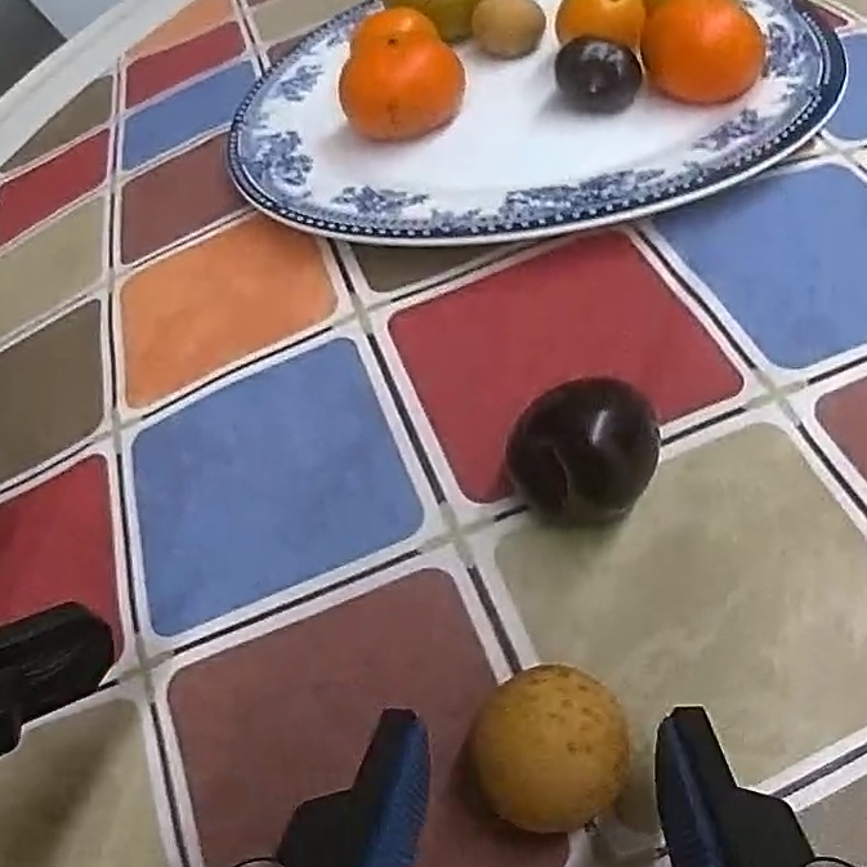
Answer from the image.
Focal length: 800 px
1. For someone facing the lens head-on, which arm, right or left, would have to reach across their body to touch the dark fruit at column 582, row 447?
Right
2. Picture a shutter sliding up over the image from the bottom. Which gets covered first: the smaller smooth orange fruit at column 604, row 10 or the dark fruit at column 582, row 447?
The dark fruit
